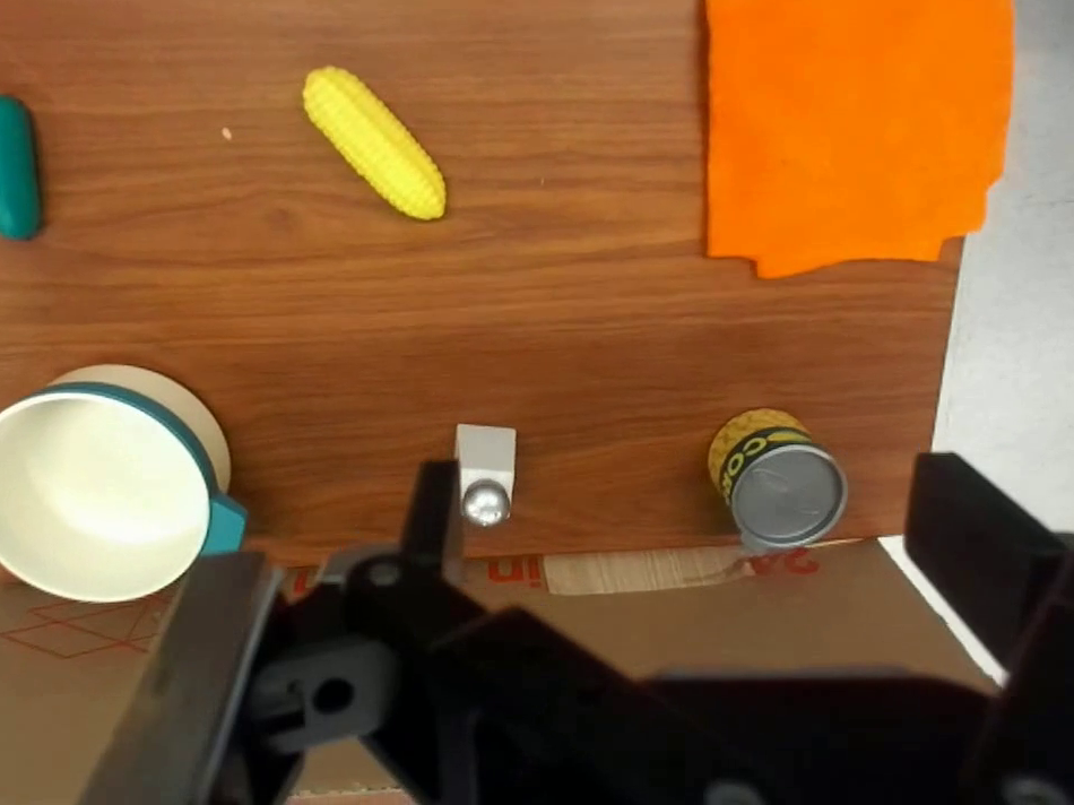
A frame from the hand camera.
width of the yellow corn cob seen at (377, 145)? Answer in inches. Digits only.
1.3

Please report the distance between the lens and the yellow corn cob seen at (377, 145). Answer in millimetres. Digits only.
409

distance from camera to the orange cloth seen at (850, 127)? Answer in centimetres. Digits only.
43.7

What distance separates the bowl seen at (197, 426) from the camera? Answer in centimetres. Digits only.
45.1

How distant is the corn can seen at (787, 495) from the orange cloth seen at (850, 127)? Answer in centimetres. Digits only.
20.0

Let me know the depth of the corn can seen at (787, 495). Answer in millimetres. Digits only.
458

